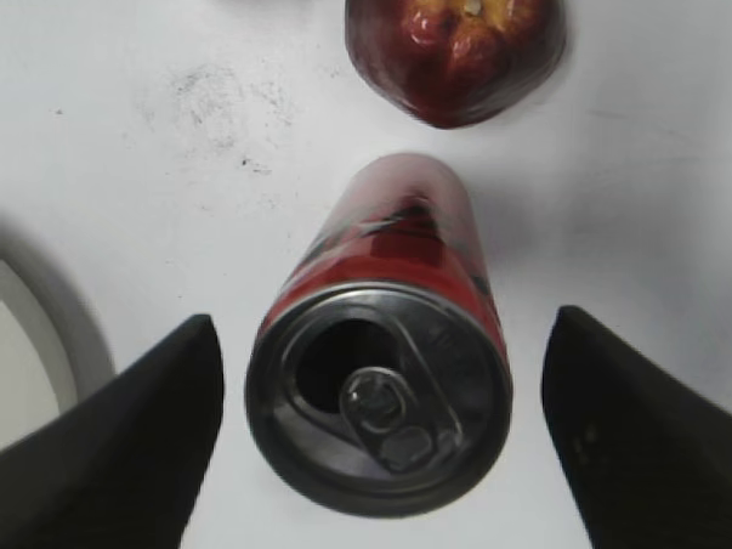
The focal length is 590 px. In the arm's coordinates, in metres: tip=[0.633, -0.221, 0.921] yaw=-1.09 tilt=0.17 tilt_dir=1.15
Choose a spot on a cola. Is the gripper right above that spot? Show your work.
Cola: pixel (382, 385)
Going straight down, the gripper lands at: (385, 360)
Gap right in the picture: about 0.000 m
Gap up in the picture: about -0.004 m
Picture right, in the arm's axes = (cos(yaw), sin(yaw)) = (cos(-1.09), sin(-1.09)) = (0.462, -0.887)
Picture up, in the arm's axes = (-sin(yaw), cos(yaw)) = (0.887, 0.462)
Move = gap right * picture right + gap up * picture up = 0.000 * (0.462, -0.887) + (-0.004) * (0.887, 0.462) = (-0.004, -0.002) m
Goal = tip + move = (0.633, -0.221) + (-0.004, -0.002) = (0.629, -0.223) m
Distance to move = sqrt((-0.004)^2 + (-0.002)^2) = 0.004 m
Lined up (within 0.02 m)? 0.004 < 0.02, so yes
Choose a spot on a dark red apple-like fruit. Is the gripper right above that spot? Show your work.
Dark red apple-like fruit: pixel (455, 33)
Going straight down, the gripper lands at: (385, 360)
Gap right in the picture: about 0.013 m
Gap up in the picture: about 0.064 m
Picture right, in the arm's axes = (cos(yaw), sin(yaw)) = (cos(-1.09), sin(-1.09)) = (0.462, -0.887)
Picture up, in the arm's axes = (-sin(yaw), cos(yaw)) = (0.887, 0.462)
Move = gap right * picture right + gap up * picture up = 0.013 * (0.462, -0.887) + 0.064 * (0.887, 0.462) = (0.063, 0.018) m
Goal = tip + move = (0.633, -0.221) + (0.063, 0.018) = (0.696, -0.203) m
Distance to move = sqrt(0.063^2 + 0.018^2) = 0.066 m
Lined up (within 0.02 m)? 0.066 >= 0.02, so no
